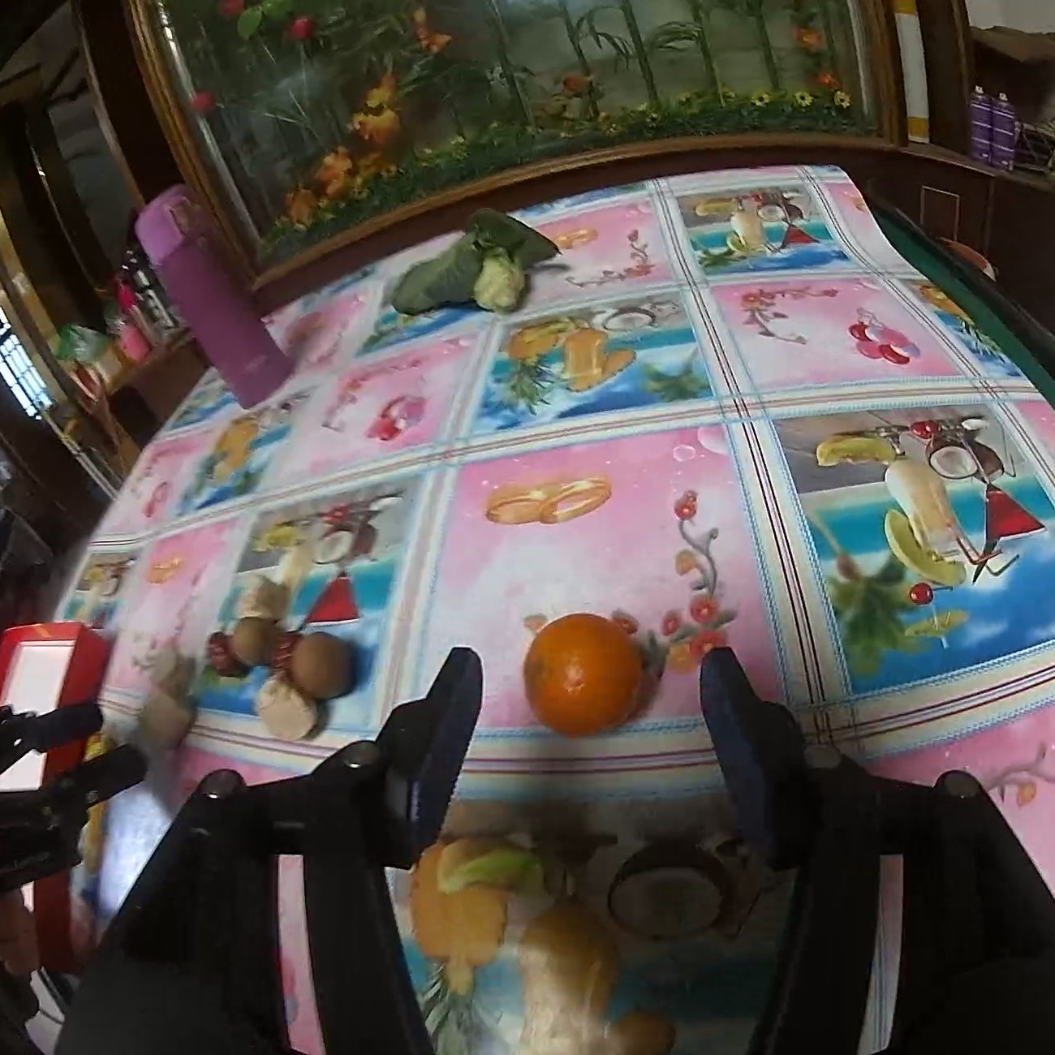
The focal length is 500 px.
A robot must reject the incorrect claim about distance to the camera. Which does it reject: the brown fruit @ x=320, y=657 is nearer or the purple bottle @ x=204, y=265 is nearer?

the purple bottle is nearer

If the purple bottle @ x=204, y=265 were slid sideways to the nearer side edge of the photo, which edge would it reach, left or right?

left

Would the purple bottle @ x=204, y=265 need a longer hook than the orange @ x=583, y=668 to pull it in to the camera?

yes

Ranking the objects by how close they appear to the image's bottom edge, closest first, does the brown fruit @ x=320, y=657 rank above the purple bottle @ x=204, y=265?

yes

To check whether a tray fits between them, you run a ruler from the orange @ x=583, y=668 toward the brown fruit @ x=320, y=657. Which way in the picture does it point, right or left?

left

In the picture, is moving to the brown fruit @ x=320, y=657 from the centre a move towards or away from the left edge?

towards

